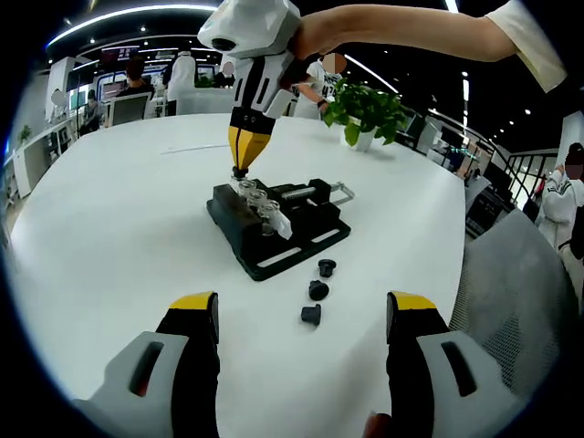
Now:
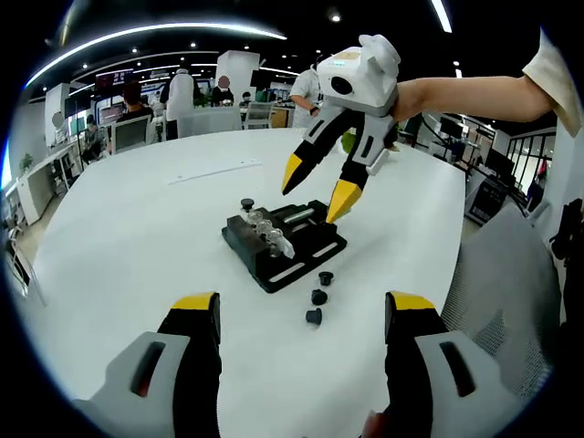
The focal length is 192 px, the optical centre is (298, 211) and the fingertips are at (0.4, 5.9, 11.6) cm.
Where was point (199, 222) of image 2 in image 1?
[185, 193]
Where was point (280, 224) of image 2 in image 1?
[276, 198]
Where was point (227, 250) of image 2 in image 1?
[211, 225]
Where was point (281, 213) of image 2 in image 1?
[278, 189]
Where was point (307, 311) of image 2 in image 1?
[304, 307]
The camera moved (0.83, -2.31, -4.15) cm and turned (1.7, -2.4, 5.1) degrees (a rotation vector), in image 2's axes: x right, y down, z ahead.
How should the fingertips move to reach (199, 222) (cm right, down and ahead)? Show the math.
In image 1: (185, 193)
Lens distortion: too large to triangulate
Estimated depth: about 30.7 cm
Right of the camera: about -17.5 cm
Down from the camera: about 1.8 cm
Offset = (right, down, depth) - fingertips = (-17.5, 1.8, 30.7) - (0.4, 5.9, 11.6) = (-17.9, -4.1, 19.1) cm
Would the fingertips close on that exact spot? no
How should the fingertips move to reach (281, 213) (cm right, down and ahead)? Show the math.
In image 1: (278, 189)
Lens distortion: small
Corrected for the turn = (278, 189) rotated by (-1.7, 2.4, -5.1) degrees = (285, 196)
Disparity in y = 196 - 213 = -17 px
Pixels from centre = 196 - 211 = -15 px
Depth = (focal length * move down - pixels from centre * move ahead) / disparity = (192 * (-2.31) - (-15) * (-4.15)) / (-17) = (-443.52 - 62.25) / (-17) = -505.77 / (-17) = 29.8 cm
Right of the camera = (x - centre x) * depth / focal length = (281 - 298) * 29.8 / 192 = -2.6 cm
Down from the camera = (y - centre y) * depth / focal length = (213 - 211) * 29.8 / 192 = 0.3 cm
Offset = (right, down, depth) - fingertips = (-2.6, 0.3, 29.8) - (0.4, 5.9, 11.6) = (-3.0, -5.6, 18.2) cm
Would the fingertips close on that exact spot? no
